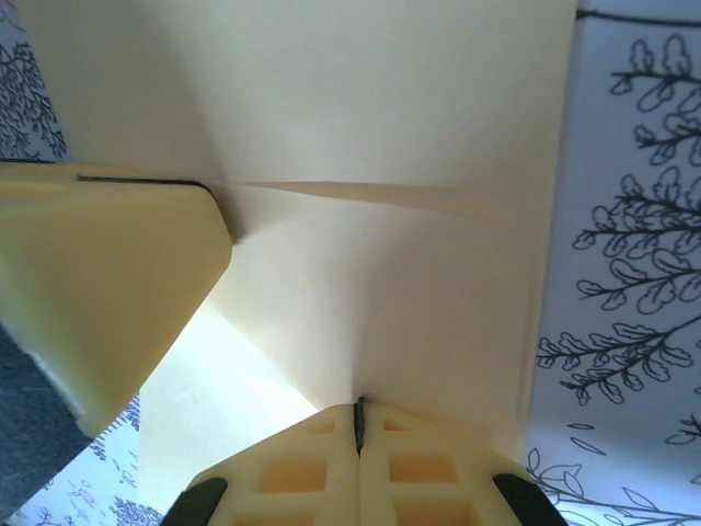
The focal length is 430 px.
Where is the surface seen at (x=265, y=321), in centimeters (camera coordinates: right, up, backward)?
(-1.9, -1.3, -9.3)

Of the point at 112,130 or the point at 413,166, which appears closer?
the point at 413,166

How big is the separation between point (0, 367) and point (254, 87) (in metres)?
0.053

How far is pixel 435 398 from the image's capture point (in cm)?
8.3

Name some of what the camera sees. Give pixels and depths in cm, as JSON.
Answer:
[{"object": "paper", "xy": [416, 109], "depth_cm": 6.0}]

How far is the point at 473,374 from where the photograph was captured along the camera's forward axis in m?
0.077

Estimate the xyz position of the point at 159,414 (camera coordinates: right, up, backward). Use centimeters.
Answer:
(-6.1, -4.8, -13.4)

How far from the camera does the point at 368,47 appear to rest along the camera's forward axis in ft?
0.194

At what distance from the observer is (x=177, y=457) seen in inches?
5.60

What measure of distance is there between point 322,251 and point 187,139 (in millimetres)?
33

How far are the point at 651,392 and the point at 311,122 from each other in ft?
0.221

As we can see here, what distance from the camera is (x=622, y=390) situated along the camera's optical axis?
67 mm

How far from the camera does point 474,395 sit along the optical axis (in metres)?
0.079

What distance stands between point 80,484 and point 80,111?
0.624 feet

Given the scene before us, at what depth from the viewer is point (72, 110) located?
0.292ft

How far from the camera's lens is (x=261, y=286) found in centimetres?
8.9
